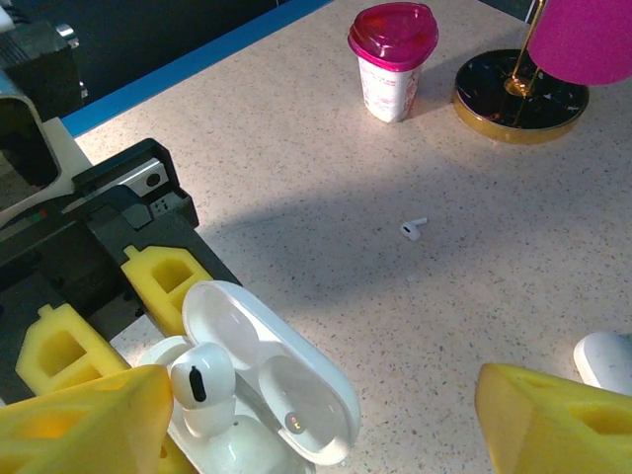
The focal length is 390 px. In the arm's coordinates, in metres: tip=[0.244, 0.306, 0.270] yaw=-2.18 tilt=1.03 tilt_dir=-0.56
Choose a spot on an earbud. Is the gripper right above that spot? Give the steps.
Earbud: pixel (202, 372)
Going straight down, the gripper lands at: (323, 384)
Offset right in the image ≈ -0.030 m
Offset up in the image ≈ 0.003 m
Image right, in the arm's axes = (cos(yaw), sin(yaw)) = (cos(-2.18), sin(-2.18)) = (-0.572, -0.820)
Image up, in the arm's axes = (-sin(yaw), cos(yaw)) = (0.820, -0.572)
Move = offset right × image right + offset up × image up = -0.030 × (-0.572, -0.820) + 0.003 × (0.820, -0.572) = (0.020, 0.023) m
New position = tip + move = (0.244, 0.306) + (0.020, 0.023) = (0.264, 0.329) m
Distance to move = √(0.020² + 0.023²) = 0.030 m
Lined up (within 0.02 m)? 0.030 ≥ 0.02, so no
